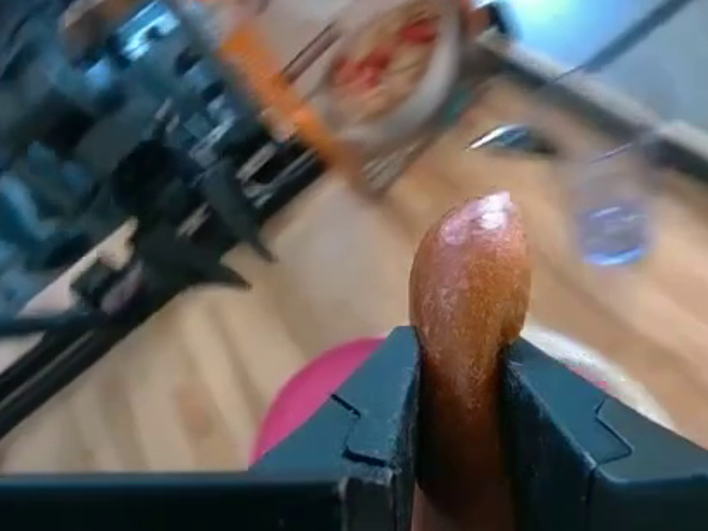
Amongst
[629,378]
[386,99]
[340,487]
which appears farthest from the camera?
[386,99]

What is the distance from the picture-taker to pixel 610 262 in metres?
0.437

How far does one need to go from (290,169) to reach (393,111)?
168mm

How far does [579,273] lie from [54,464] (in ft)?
1.844

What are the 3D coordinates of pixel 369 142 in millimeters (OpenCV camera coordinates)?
(16, -121, 556)

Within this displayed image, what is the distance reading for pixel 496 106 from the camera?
1.948ft

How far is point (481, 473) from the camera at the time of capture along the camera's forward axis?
0.300 feet

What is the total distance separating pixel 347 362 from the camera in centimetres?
48.3

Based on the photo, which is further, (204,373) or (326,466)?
(204,373)

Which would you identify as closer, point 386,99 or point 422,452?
point 422,452

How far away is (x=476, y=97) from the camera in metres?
0.606

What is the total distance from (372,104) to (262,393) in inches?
11.53

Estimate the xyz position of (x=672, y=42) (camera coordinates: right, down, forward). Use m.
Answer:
(0.954, -0.670, 1.591)

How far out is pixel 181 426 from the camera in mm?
563

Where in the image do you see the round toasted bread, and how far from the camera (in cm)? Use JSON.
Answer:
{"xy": [469, 306], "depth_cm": 9.3}

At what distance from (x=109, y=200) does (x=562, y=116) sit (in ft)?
1.353

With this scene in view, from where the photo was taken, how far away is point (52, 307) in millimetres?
764

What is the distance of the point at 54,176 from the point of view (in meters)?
0.407
